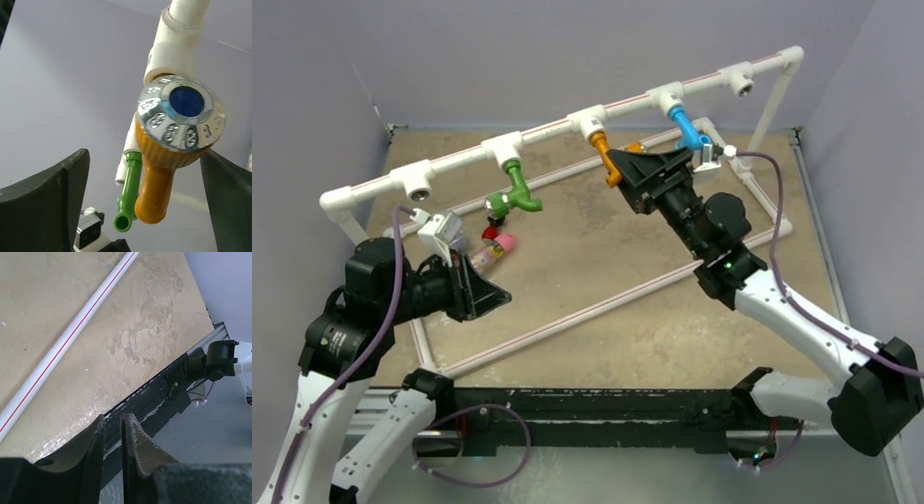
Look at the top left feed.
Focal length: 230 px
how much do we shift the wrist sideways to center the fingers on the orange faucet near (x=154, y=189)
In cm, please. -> 0.6 cm right
